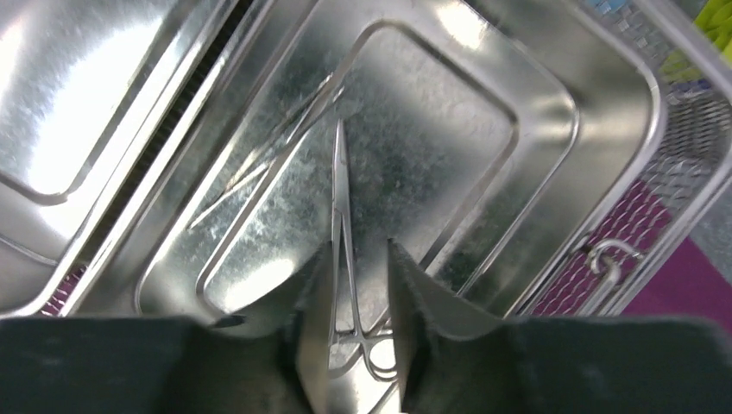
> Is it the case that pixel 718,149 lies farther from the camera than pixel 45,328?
Yes
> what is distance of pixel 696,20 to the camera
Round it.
Around 19 cm
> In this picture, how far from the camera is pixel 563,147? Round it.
Around 19 cm
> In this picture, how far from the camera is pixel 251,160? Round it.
Around 18 cm
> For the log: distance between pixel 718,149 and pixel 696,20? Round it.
Around 10 cm
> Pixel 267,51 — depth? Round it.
Around 17 cm
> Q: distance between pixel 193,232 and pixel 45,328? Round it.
Around 16 cm
